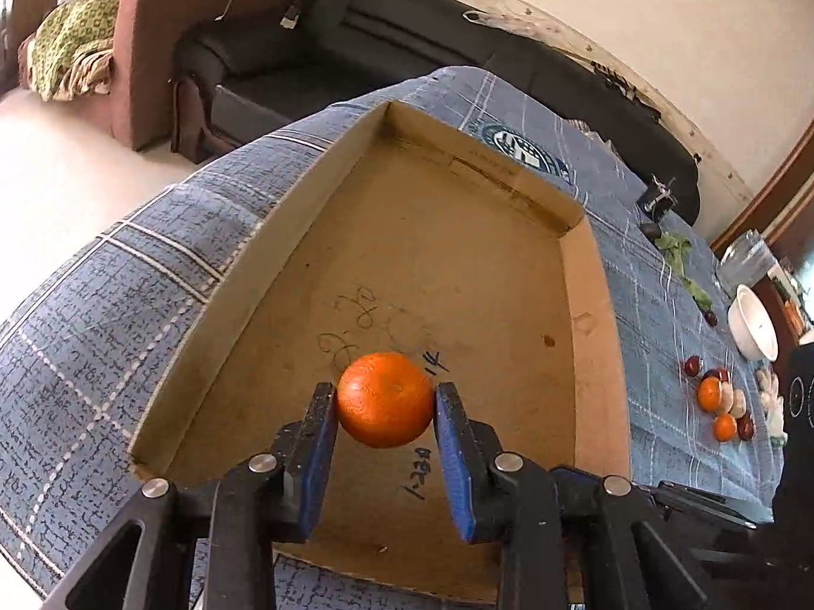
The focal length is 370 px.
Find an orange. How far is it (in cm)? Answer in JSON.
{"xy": [382, 395], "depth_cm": 10.9}
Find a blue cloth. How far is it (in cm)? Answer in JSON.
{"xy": [106, 347], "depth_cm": 12.1}
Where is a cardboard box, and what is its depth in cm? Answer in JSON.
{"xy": [416, 242], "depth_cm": 23.2}
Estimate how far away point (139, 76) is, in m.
0.909
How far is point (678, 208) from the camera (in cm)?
109.3
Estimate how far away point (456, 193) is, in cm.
28.5
